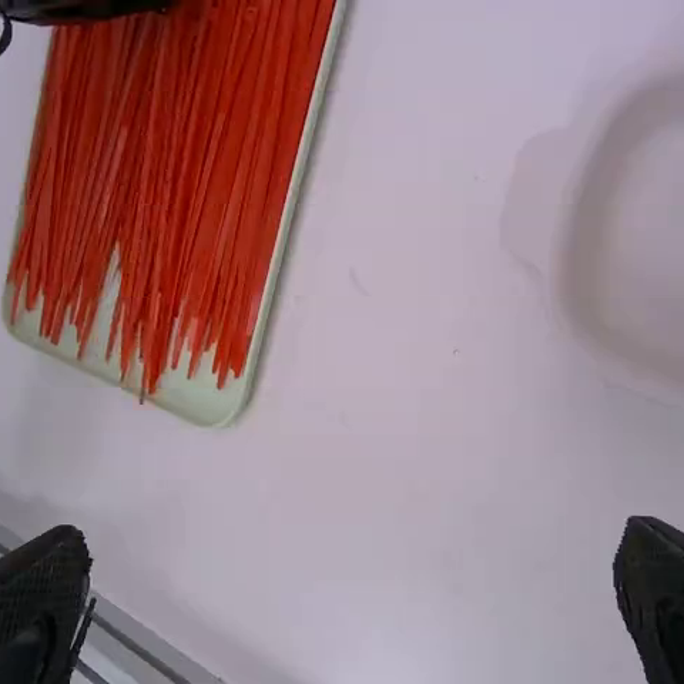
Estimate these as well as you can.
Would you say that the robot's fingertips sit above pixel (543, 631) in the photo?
yes
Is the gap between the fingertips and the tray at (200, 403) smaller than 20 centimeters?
no
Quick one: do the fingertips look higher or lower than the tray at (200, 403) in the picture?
lower
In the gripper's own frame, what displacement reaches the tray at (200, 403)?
left by 10.6 centimeters, then down by 13.0 centimeters, then forward by 26.0 centimeters
